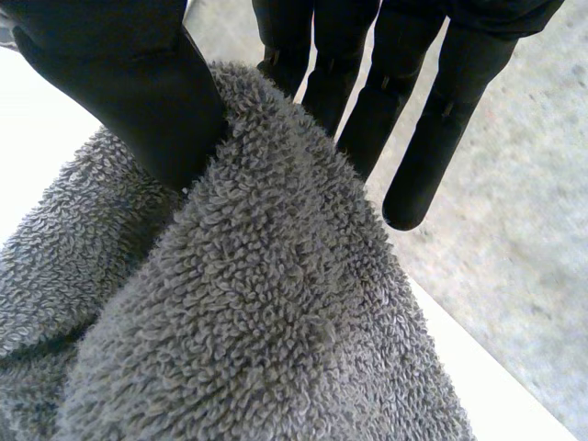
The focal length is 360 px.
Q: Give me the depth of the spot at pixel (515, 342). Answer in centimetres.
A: approx. 57.9 centimeters
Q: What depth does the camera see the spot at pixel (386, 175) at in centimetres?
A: approx. 67.5 centimeters
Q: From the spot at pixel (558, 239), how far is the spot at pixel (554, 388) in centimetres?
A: approx. 23.2 centimeters
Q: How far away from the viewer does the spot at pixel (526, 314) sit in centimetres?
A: approx. 57.0 centimeters
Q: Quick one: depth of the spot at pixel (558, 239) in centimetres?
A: approx. 54.4 centimeters
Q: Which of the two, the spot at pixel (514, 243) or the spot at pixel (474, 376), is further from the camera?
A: the spot at pixel (514, 243)
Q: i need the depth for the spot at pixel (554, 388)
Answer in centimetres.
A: approx. 55.6 centimeters
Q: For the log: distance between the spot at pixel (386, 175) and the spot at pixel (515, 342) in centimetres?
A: approx. 35.0 centimeters
